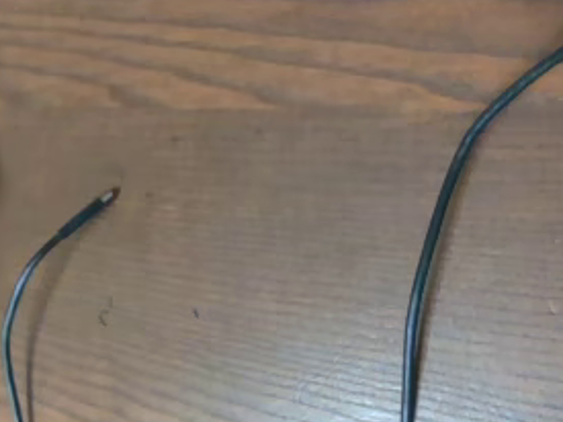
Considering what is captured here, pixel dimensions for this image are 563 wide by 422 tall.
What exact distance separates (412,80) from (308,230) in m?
0.083

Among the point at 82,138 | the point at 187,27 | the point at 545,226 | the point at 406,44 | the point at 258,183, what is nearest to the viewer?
the point at 545,226

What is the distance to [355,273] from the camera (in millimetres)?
303

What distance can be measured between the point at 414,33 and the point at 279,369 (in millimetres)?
167

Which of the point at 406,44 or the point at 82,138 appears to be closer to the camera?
the point at 406,44

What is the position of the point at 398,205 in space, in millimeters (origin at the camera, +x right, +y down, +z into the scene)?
(52, -2, 298)

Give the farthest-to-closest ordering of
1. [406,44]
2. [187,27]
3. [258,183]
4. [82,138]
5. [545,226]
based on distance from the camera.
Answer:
[82,138] > [187,27] > [258,183] > [406,44] > [545,226]

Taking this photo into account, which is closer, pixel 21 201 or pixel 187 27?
pixel 187 27

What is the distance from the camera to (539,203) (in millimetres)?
273

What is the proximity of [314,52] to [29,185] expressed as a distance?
0.189 m

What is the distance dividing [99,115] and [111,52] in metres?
0.036

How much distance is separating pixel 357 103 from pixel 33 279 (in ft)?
0.703

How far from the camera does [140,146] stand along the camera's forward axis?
360mm

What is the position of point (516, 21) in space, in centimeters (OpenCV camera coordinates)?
(9.9, -7.9, 28.4)

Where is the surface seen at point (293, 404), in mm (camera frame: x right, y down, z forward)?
(6, 92, 310)

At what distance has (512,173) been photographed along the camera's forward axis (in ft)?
0.914

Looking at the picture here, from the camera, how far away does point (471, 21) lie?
11.48 inches

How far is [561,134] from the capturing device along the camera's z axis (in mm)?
272

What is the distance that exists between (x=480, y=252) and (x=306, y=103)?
10.7cm

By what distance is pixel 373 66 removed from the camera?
1.012 feet

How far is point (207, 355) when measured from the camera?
0.332 metres

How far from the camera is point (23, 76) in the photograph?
40.1cm
